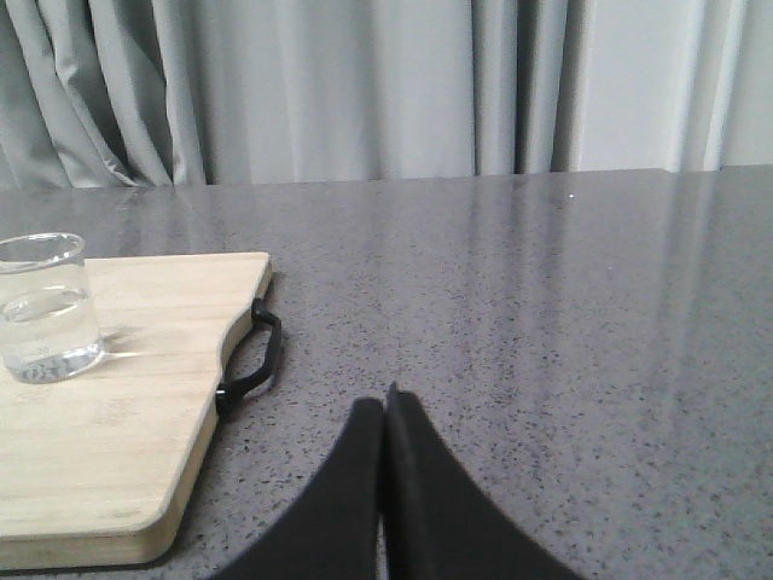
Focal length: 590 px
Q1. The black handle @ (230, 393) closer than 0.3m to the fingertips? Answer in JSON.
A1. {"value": true}

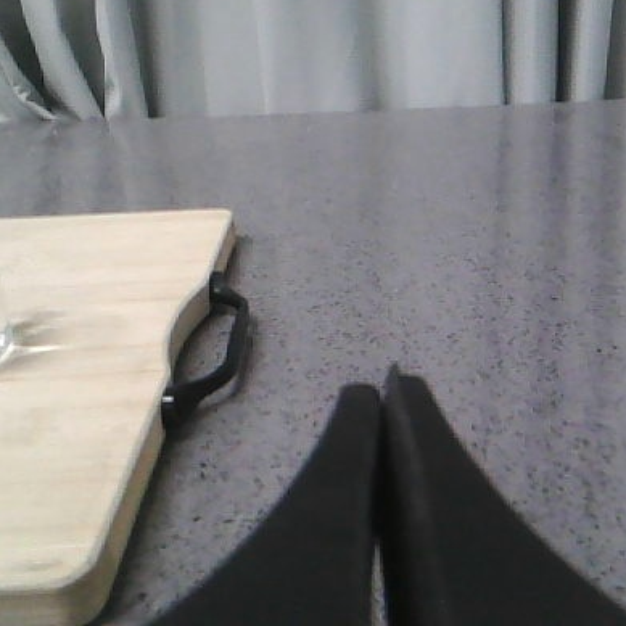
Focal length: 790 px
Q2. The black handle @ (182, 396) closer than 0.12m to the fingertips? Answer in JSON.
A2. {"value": false}

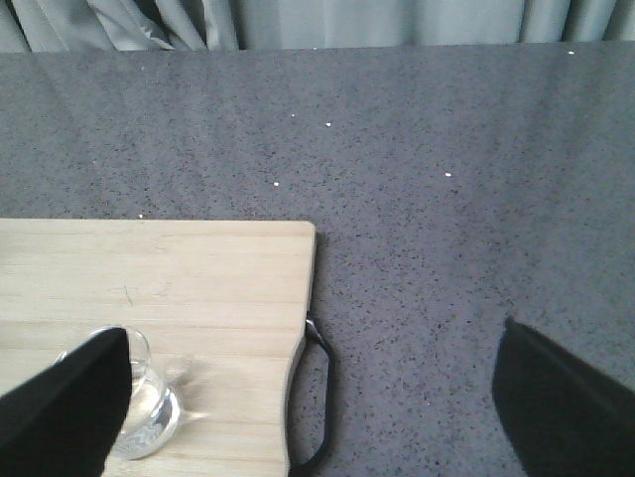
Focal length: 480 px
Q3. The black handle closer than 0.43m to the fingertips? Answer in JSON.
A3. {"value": true}

